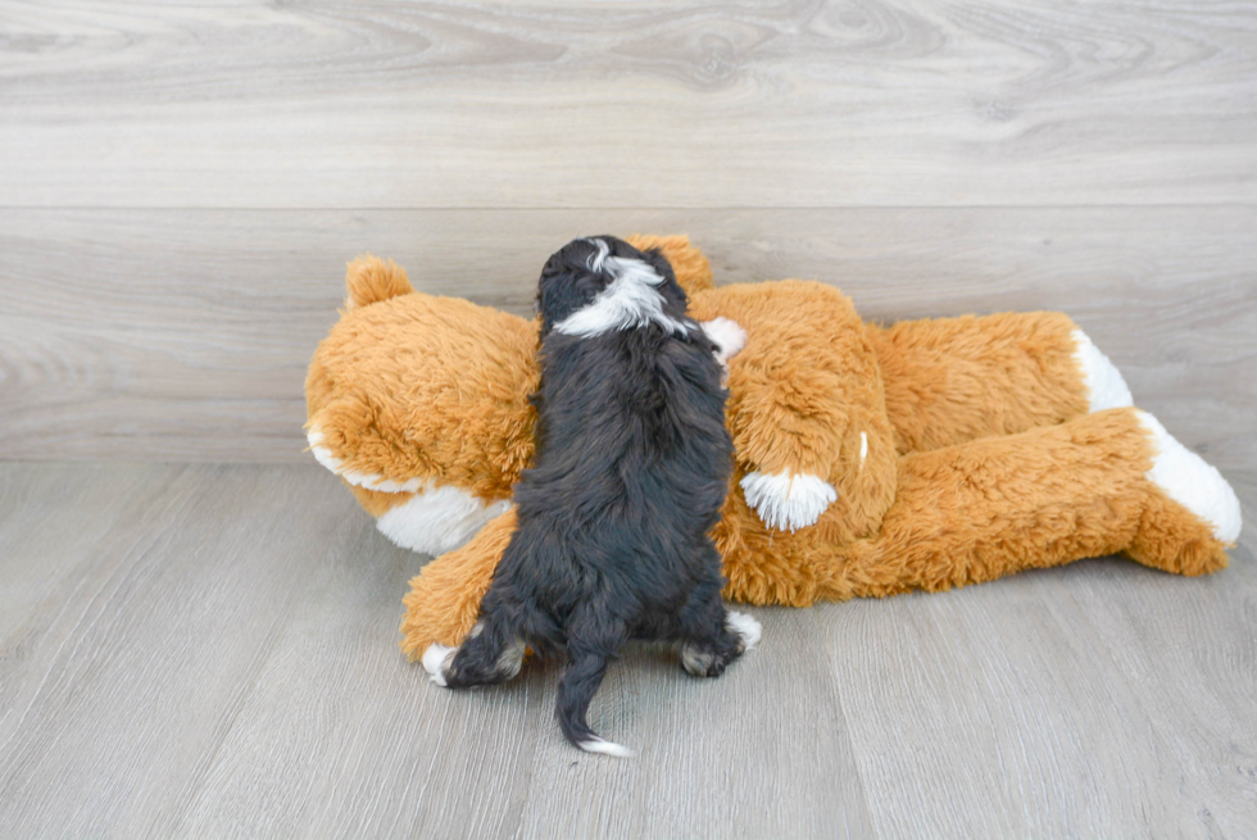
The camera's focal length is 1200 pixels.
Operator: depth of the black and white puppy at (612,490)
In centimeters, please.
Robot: approximately 62.0 cm
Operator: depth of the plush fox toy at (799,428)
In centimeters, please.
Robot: approximately 67.8 cm
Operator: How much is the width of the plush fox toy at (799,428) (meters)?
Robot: approximately 0.195 m
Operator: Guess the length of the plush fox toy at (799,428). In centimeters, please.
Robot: approximately 55.8 cm
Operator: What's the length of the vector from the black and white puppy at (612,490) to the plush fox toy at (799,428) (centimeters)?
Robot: approximately 12.4 cm
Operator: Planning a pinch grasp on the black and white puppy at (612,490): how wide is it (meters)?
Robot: approximately 0.105 m
